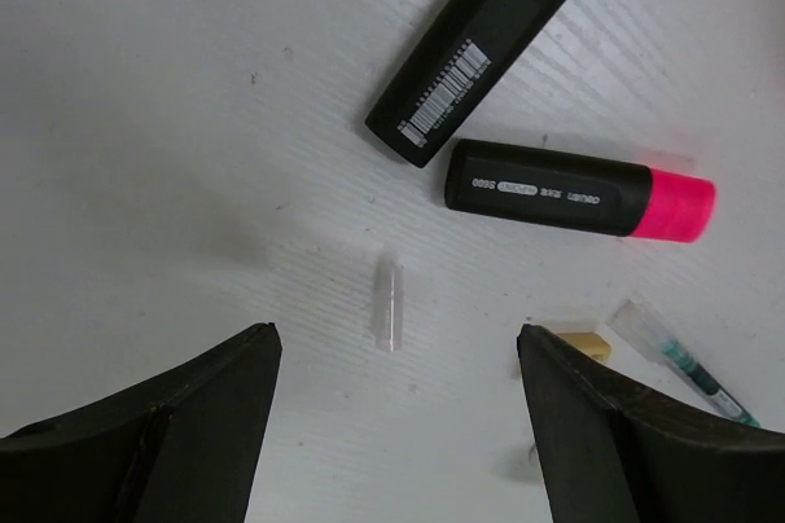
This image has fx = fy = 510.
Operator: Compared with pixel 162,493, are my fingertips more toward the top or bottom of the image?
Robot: top
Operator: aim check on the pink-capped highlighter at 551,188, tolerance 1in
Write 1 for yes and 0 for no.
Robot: 0
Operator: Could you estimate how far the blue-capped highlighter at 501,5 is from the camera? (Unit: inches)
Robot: ~5.4in
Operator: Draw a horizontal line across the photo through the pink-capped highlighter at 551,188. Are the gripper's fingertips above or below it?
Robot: below
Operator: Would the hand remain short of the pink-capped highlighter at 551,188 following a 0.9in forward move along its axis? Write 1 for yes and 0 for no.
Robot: 1
